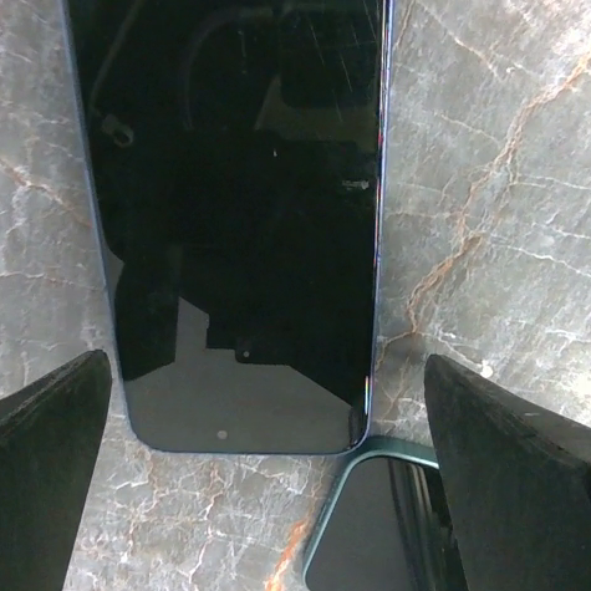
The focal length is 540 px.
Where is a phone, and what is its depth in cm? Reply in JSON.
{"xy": [234, 87], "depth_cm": 12.0}
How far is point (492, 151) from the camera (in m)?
0.128
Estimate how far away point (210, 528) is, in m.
0.190
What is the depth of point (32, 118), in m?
0.133
